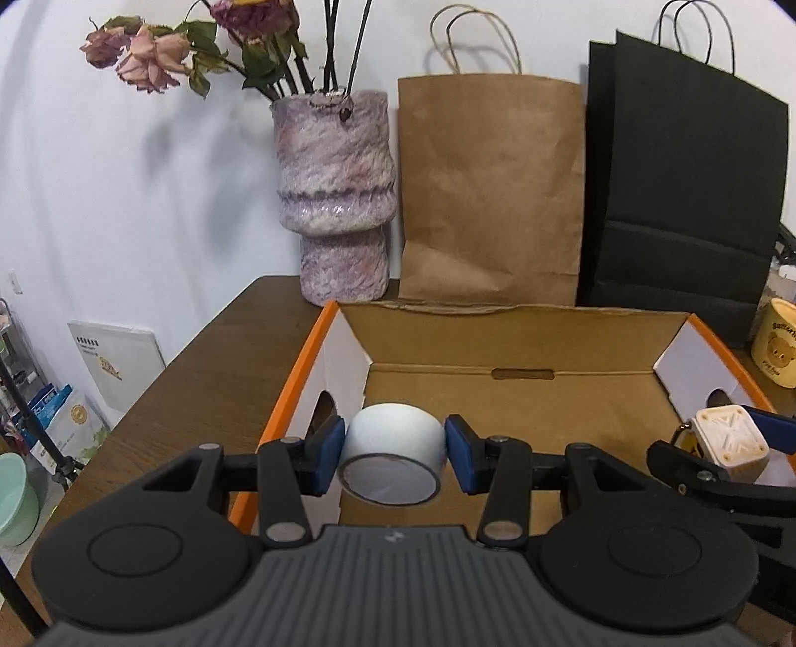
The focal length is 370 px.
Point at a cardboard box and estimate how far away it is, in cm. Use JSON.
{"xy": [551, 378], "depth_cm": 30.2}
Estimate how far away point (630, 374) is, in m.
0.298
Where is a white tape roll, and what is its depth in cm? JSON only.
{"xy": [393, 450], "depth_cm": 12.4}
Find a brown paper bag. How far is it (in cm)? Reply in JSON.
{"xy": [490, 147], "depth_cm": 33.7}
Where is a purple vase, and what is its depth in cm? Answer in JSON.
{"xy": [336, 189], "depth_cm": 33.0}
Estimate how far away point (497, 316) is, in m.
0.284
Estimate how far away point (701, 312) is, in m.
0.318
